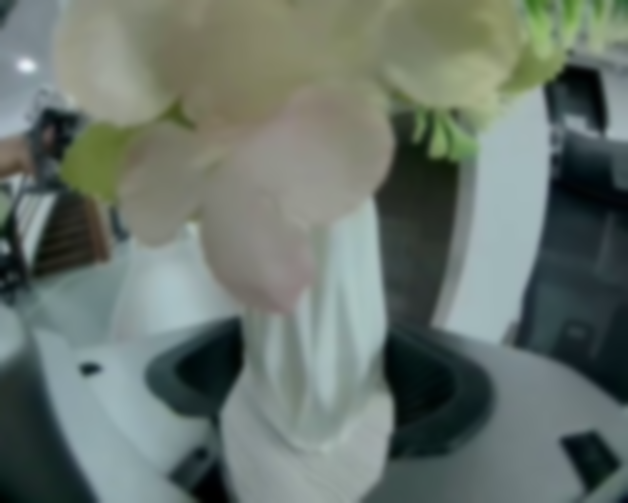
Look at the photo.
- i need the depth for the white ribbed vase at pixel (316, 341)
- 6.9cm
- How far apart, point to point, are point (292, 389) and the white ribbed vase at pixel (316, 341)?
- 2.9cm
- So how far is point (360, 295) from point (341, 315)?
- 1.1cm
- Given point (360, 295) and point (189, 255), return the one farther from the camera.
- Point (189, 255)
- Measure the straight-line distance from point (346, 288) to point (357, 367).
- 3.8cm
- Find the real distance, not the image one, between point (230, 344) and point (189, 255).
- 71.6cm
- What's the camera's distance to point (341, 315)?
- 7.0cm
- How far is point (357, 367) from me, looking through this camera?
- 7.3cm
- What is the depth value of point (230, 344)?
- 7.3cm
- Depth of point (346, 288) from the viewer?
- 6.9cm
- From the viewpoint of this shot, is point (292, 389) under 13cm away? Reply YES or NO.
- YES
